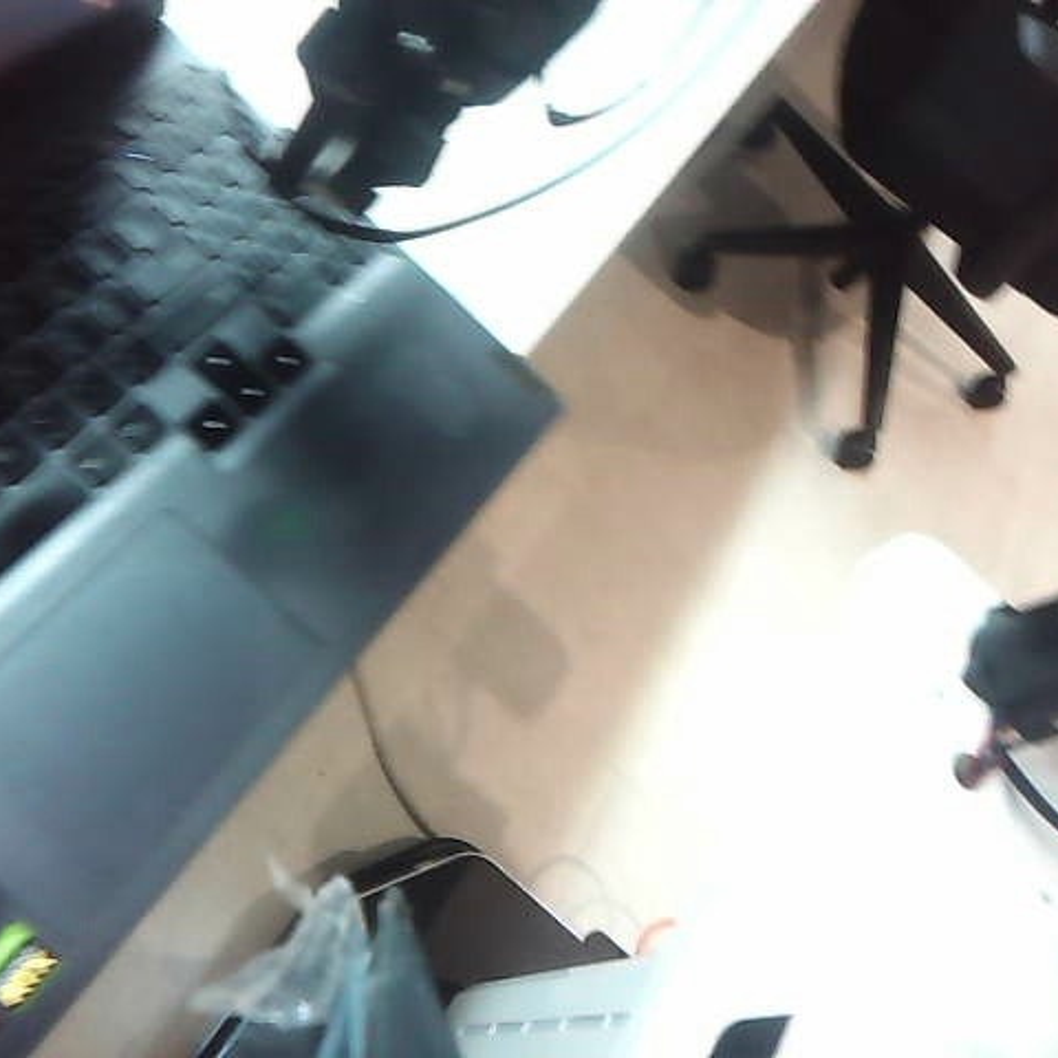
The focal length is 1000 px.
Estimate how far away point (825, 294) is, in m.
1.751
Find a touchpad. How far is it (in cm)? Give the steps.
Pixel: (137, 704)
Edges: (25, 638), (193, 806)
Span in the image = √((193 − 25)² + (806 − 638)²) = 238 px
Actual span ≈ 7.5 cm
Depth = focal length × actual span ÷ span in the image = 1000 × 7.5 ÷ 238 = 31.5 cm
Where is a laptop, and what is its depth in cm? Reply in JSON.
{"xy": [113, 441], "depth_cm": 35.1}
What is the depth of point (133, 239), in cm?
38.1
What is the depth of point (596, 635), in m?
1.329
